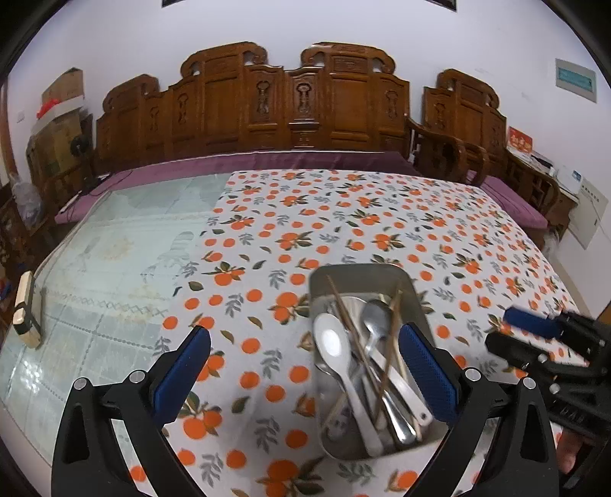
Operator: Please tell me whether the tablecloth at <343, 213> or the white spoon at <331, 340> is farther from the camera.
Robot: The tablecloth.
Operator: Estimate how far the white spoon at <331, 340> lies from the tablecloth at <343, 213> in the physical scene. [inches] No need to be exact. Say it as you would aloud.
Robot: Twelve inches.
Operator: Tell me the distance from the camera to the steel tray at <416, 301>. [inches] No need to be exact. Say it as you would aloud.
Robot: Ten inches.
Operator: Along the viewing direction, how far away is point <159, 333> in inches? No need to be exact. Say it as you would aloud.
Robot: Ten inches.
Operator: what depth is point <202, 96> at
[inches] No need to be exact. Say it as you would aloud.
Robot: Forty inches.
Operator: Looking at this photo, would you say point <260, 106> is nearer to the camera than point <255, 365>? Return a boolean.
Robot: False
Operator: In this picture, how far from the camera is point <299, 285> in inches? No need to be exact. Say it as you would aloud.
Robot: Thirteen inches.
